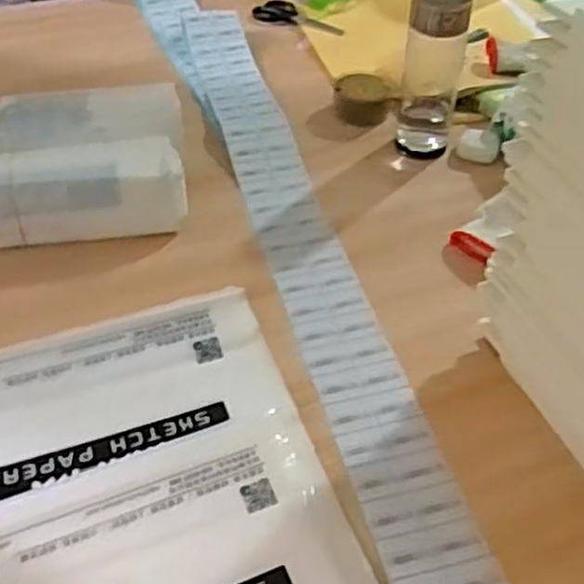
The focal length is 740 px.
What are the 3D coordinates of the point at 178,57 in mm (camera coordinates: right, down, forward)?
(-160, -331, 1045)

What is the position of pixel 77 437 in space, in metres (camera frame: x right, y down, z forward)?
(-0.172, 0.117, 0.599)

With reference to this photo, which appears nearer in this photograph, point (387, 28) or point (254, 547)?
point (254, 547)

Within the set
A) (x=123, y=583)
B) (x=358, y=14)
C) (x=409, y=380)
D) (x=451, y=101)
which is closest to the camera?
(x=123, y=583)

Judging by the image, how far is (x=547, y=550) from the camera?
55.8 centimetres

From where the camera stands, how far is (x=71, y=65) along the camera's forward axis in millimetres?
960

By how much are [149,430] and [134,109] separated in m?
0.376

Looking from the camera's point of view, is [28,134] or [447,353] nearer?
[447,353]

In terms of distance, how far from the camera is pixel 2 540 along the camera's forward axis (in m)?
0.525

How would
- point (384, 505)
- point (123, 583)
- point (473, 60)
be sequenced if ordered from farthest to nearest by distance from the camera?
1. point (473, 60)
2. point (384, 505)
3. point (123, 583)

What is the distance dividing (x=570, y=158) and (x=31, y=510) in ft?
1.513

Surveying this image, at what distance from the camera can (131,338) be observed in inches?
25.95

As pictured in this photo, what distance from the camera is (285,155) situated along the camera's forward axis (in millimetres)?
858

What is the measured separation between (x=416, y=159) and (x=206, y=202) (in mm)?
258

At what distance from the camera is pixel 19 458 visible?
584 millimetres

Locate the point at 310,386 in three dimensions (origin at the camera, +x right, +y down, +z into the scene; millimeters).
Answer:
(16, 81, 633)

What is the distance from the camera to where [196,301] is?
686 mm

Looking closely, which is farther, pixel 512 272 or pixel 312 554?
pixel 512 272

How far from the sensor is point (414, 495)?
0.568 m

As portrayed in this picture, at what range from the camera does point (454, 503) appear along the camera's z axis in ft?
1.850

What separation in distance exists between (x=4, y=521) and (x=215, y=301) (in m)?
0.257

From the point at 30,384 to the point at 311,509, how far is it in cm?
26.2

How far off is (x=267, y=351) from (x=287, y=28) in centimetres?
61.5
